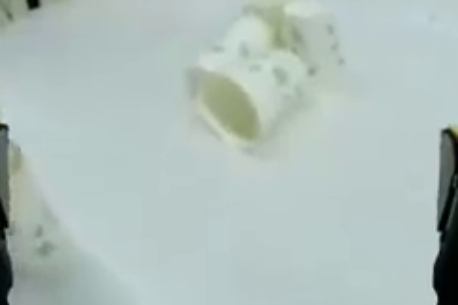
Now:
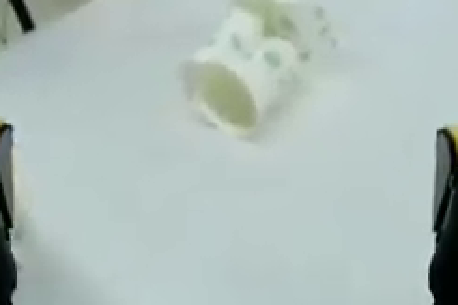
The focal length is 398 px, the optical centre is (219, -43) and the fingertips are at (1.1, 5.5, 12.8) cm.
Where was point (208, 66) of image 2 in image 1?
[214, 75]
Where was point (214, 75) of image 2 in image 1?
[218, 84]
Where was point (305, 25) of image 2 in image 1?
[314, 40]
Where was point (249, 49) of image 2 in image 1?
[257, 60]
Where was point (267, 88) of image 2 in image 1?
[272, 103]
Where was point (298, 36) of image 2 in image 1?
[306, 51]
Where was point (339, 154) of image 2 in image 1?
[338, 177]
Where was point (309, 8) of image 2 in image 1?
[320, 24]
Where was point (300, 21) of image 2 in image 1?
[309, 36]
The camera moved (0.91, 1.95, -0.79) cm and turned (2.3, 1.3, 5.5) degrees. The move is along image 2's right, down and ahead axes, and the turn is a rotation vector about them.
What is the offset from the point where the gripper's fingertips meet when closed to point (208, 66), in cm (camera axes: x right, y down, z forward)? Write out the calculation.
In image 1: (214, 75)
Lens distortion: small
Without the rotation = (214, 75) rotated by (-2.3, -1.3, -5.5) degrees = (217, 93)
Parallax in y = 93 - 66 = 27 px
Pixels from centre = 93 - (-43) = 136 px
Depth = (focal length × move down - pixels from centre × move ahead) / parallax = (398 × 1.95 - 136 × (-0.79)) / 27 = (776.1 - (-107.44)) / 27 = 883.54 / 27 = 32.7 cm
Right of the camera ≈ -0.9 cm
Down from the camera ≈ 9.2 cm
From the fingertips = (right, down, depth) - fingertips = (-0.9, 9.2, 32.7) - (1.1, 5.5, 12.8) = (-2.0, 3.7, 19.9) cm
Would the fingertips close on that exact spot? no
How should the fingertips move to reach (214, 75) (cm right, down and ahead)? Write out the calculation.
In image 1: (218, 84)
Lens distortion: small
Without the rotation = (218, 84) rotated by (-2.3, -1.3, -5.5) degrees = (222, 102)
Parallax in y = 102 - 75 = 27 px
Pixels from centre = 102 - (-43) = 145 px
Depth = (focal length × move down - pixels from centre × move ahead) / parallax = (398 × 1.95 - 145 × (-0.79)) / 27 = (776.1 - (-114.55)) / 27 = 890.65 / 27 = 33.0 cm
Right of the camera ≈ -0.4 cm
Down from the camera ≈ 10.1 cm
From the fingertips = (right, down, depth) - fingertips = (-0.4, 10.1, 33.0) - (1.1, 5.5, 12.8) = (-1.5, 4.6, 20.2) cm
Would the fingertips close on that exact spot? no
